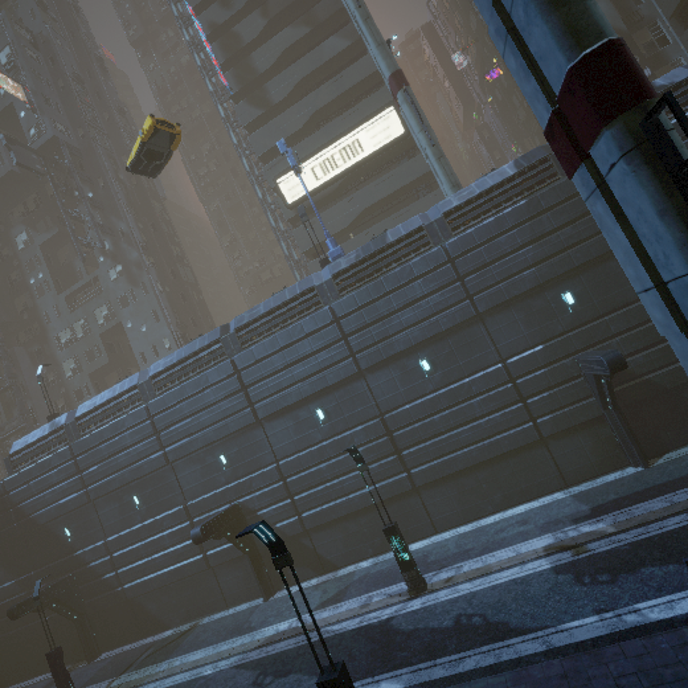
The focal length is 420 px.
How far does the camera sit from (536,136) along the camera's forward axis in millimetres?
40716

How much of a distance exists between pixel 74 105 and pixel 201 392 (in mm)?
39495

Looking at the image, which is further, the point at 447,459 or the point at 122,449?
the point at 122,449

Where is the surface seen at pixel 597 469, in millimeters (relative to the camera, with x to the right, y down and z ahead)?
(10603, 5291, 17891)

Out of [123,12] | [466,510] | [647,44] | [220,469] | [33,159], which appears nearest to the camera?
[466,510]

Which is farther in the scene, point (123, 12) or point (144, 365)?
point (123, 12)

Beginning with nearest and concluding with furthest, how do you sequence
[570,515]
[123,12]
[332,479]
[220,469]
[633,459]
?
[570,515]
[633,459]
[332,479]
[220,469]
[123,12]

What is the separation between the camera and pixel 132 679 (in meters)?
18.2

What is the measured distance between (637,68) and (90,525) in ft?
99.1

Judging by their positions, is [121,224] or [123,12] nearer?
[121,224]

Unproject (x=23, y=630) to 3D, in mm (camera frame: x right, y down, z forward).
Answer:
(-19937, 17818, 25012)

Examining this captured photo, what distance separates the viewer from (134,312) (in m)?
40.8

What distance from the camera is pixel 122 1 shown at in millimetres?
71499

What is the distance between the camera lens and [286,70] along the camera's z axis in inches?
1370

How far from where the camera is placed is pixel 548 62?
24.2 feet

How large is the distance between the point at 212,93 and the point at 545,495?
43.6 meters

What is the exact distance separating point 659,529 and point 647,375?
7340 mm

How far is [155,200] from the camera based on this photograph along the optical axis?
4960 cm

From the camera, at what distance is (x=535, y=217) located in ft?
62.2

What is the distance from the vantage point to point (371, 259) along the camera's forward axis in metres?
21.0

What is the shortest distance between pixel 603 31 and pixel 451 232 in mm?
13432

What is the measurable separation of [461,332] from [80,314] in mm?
39647

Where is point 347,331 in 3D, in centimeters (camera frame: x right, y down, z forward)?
(13, -56, 2063)
